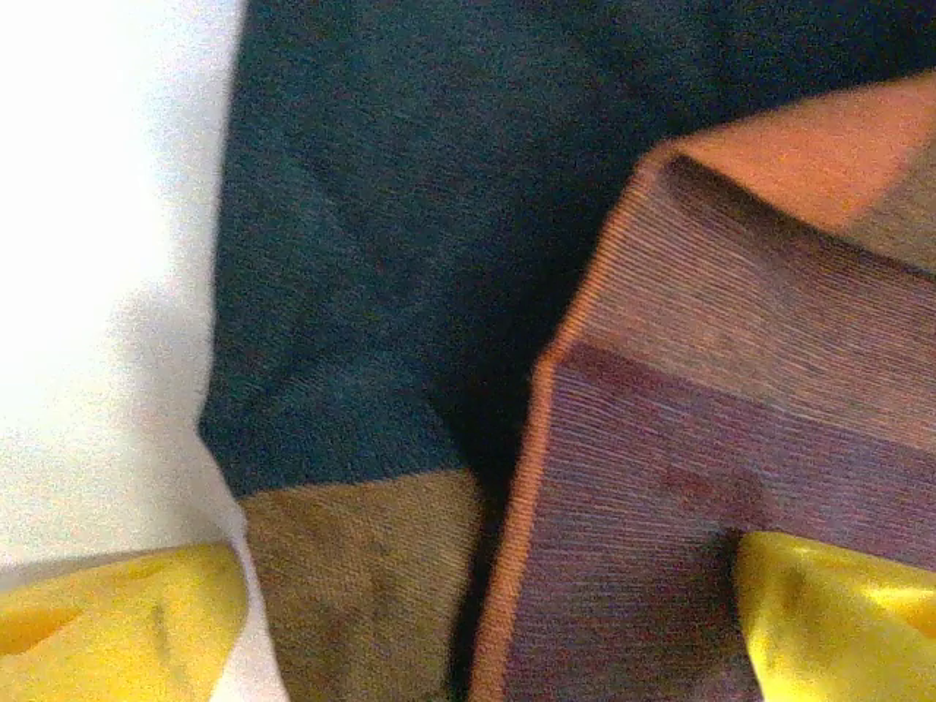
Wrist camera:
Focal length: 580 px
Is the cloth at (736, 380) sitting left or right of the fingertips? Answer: From what I can see, right.
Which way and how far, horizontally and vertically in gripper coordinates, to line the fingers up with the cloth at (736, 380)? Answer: Go 0.038m to the right and 0.031m up.
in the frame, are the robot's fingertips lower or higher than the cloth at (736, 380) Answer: In the frame, the robot's fingertips appear lower than the cloth at (736, 380).
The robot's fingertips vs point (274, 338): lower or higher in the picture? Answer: In the picture, the robot's fingertips appear lower than point (274, 338).
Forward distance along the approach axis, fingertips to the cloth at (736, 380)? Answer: About 0.005m, forward only.
